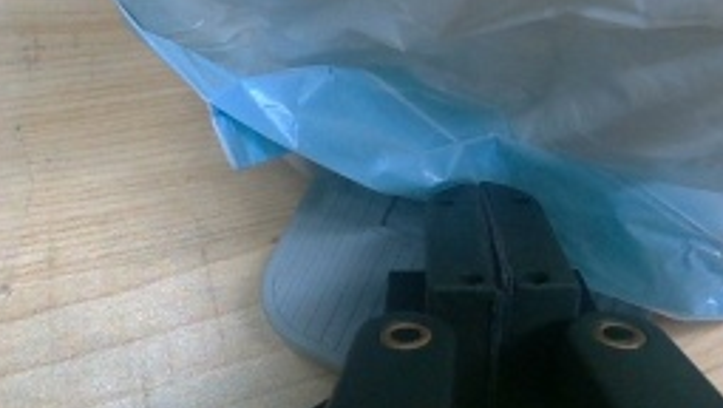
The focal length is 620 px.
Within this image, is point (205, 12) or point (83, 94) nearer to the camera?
point (205, 12)

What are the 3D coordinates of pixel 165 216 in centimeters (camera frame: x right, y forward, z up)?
(-4.2, 13.8, -0.3)

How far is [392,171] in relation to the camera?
9.9cm

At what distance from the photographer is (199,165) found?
0.145 meters

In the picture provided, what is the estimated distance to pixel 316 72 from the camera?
0.104 meters

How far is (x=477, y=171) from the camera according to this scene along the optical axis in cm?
9.8

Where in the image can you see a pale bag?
[557, 35]

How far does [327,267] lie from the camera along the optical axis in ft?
0.370

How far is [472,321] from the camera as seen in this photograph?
7.7 cm

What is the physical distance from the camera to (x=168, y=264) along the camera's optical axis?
132 mm

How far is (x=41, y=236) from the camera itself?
13.7cm

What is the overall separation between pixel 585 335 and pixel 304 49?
0.061 m

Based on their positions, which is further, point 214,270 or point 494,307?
point 214,270

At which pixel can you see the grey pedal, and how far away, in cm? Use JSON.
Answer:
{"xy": [335, 284], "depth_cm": 10.9}

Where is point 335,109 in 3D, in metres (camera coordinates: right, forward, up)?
(-0.004, 0.108, 0.016)

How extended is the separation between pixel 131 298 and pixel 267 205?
1.32 inches

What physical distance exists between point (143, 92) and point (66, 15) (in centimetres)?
3.8

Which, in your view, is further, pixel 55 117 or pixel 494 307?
pixel 55 117

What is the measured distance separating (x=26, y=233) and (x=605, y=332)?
0.395 ft
